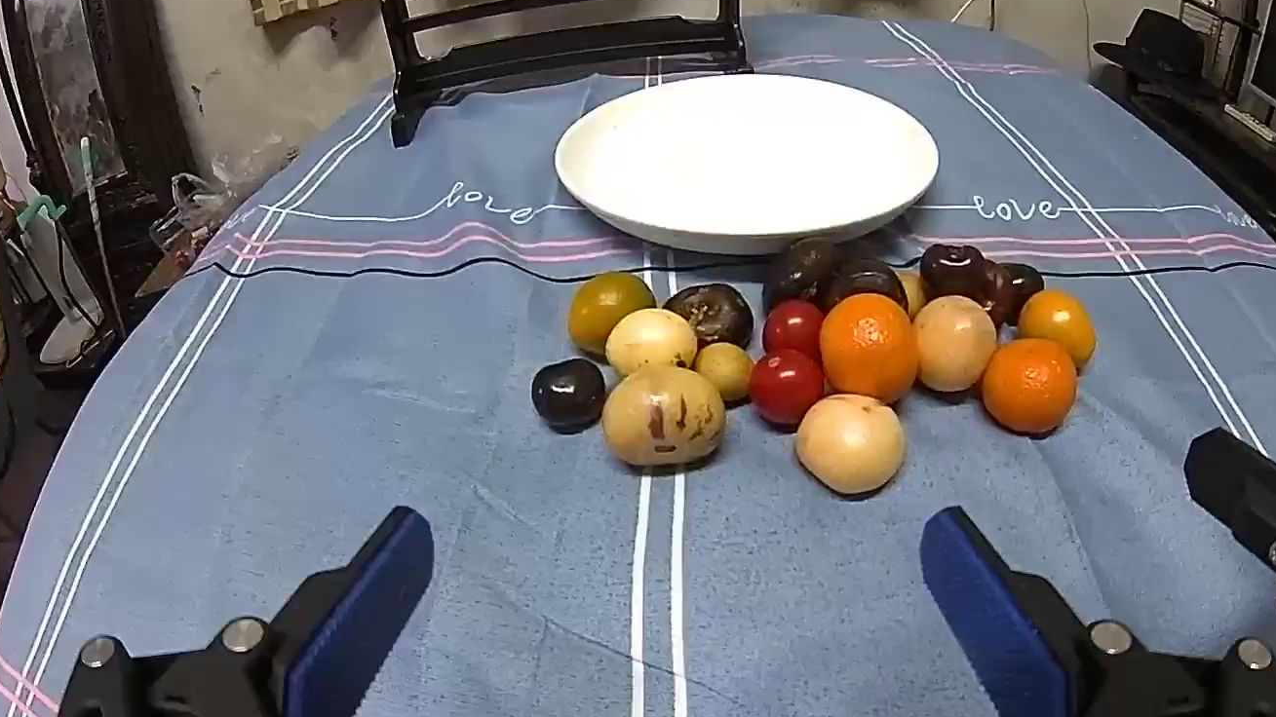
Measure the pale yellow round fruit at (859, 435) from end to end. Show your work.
Real span ~ 3.9 cm
Opposite edges: (816, 478), (889, 406)
Span in pixels = sqrt((889 - 816)**2 + (478 - 406)**2) = 103 px
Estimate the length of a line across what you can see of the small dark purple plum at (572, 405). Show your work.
Real span ~ 3.0 cm
Opposite edges: (560, 362), (580, 431)
Span in pixels = sqrt((580 - 560)**2 + (431 - 362)**2) = 72 px
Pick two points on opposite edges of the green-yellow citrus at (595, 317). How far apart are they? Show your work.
Real span ~ 4.4 cm
Opposite edges: (573, 343), (636, 274)
Span in pixels = sqrt((636 - 573)**2 + (343 - 274)**2) = 93 px
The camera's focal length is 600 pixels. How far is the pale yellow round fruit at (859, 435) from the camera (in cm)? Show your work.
Depth = focal length * real span / span in pixels = 600 * 3.9 / 103 = 22.7 cm
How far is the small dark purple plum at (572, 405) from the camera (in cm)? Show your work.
Depth = focal length * real span / span in pixels = 600 * 3.0 / 72 = 25.0 cm
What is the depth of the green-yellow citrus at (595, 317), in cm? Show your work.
Depth = focal length * real span / span in pixels = 600 * 4.4 / 93 = 28.4 cm
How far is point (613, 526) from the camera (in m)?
0.214
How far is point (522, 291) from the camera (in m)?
0.317
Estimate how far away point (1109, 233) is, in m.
0.328
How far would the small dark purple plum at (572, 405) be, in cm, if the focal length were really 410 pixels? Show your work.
Depth = focal length * real span / span in pixels = 410 * 3.0 / 72 = 17.1 cm
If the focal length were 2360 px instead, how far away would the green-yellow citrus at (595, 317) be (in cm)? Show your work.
Depth = focal length * real span / span in pixels = 2360 * 4.4 / 93 = 111.7 cm
